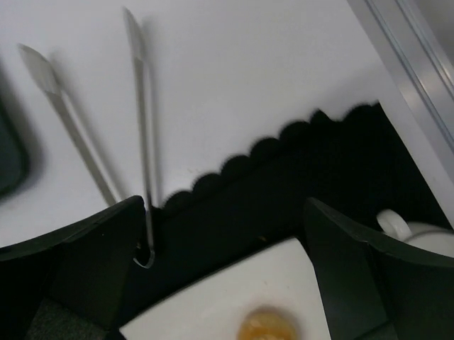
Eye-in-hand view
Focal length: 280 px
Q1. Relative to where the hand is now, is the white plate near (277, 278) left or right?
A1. Right

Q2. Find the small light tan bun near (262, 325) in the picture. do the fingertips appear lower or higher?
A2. Higher

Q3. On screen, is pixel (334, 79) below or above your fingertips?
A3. Above

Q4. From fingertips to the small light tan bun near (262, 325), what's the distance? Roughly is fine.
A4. Roughly 18 cm

